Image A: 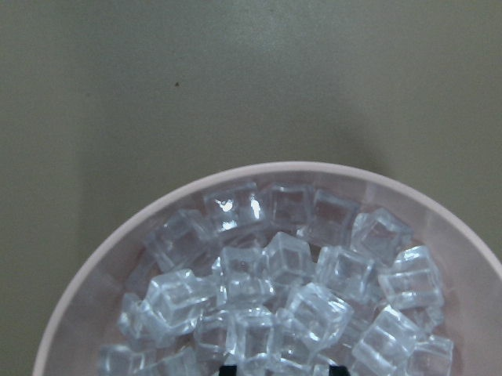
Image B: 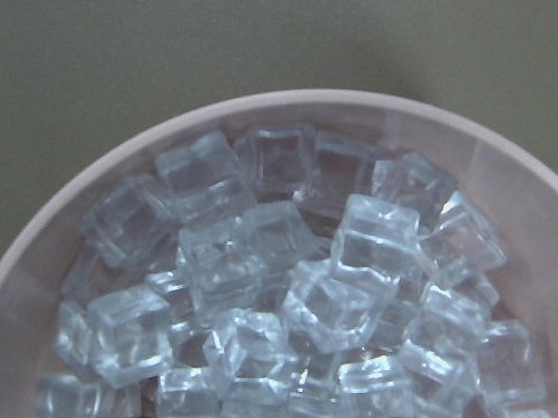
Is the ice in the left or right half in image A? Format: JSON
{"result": "right"}

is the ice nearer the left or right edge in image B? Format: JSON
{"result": "left"}

